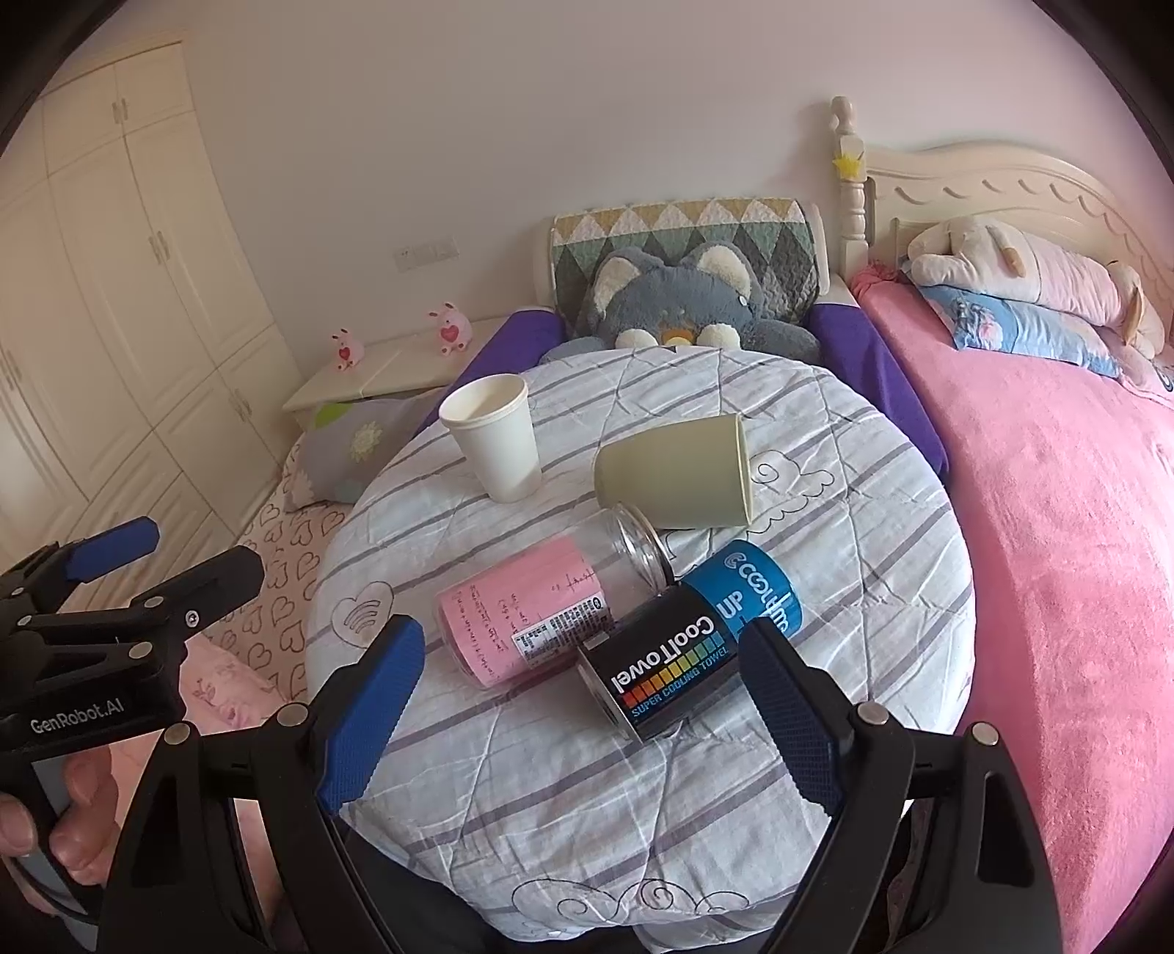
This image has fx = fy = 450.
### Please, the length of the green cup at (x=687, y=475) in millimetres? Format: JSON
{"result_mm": 104}

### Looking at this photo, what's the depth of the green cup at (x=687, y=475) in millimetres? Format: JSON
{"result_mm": 284}

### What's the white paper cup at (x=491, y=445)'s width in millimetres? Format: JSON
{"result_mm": 60}

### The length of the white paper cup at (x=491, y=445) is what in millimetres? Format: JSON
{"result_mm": 108}

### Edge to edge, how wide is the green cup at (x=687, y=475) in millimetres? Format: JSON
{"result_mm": 71}

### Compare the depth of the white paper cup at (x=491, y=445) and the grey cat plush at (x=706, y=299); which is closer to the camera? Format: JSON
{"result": "white paper cup"}

